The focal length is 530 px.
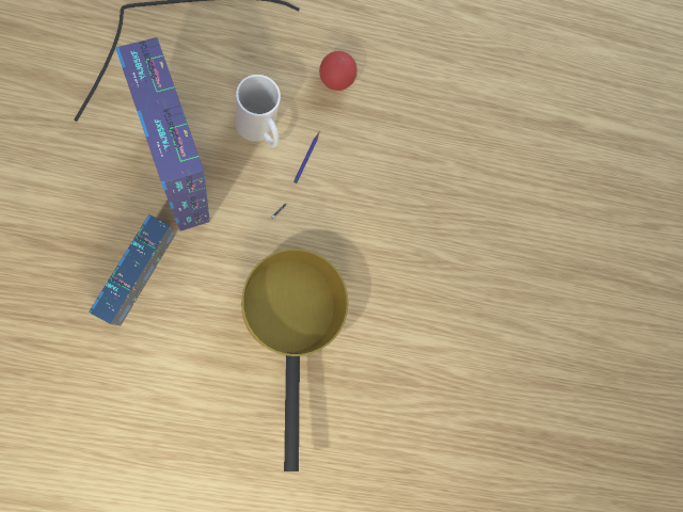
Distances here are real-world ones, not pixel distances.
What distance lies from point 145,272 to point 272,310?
0.222m

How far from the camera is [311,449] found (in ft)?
2.954

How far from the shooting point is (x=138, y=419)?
0.848 meters

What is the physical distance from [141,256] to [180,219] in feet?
0.278

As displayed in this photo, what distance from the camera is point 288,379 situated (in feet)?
2.673

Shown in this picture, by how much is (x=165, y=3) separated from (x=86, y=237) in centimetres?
45.8

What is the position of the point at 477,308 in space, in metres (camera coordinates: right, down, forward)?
(0.249, 0.097, 1.006)

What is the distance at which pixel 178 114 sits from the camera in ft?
2.149

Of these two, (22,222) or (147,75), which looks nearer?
(147,75)

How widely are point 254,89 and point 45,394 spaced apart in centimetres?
61.0

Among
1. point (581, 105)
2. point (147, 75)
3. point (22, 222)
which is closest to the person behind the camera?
point (147, 75)

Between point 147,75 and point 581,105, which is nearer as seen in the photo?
point 147,75

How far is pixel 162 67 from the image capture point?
25.99 inches

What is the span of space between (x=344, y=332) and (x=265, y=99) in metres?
0.436

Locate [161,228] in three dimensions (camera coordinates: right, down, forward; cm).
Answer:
(-28.3, -4.3, 82.2)

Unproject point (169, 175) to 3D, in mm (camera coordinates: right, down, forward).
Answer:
(-211, -99, 640)

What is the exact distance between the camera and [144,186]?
0.911m

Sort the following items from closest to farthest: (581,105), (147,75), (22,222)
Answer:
(147,75), (22,222), (581,105)

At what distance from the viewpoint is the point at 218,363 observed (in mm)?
890

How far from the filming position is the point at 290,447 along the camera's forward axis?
77.9cm

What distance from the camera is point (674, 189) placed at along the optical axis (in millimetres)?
1140

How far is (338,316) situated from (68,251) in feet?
1.529
